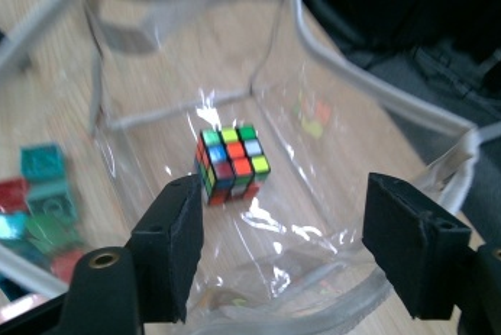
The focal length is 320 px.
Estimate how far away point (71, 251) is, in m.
0.25
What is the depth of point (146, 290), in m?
0.07
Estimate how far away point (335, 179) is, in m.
0.38
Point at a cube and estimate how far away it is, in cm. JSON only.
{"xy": [233, 166], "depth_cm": 28.9}
